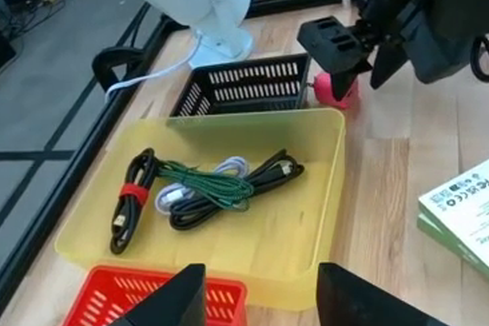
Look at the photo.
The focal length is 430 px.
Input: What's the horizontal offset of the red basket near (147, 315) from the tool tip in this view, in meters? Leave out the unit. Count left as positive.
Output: +0.024
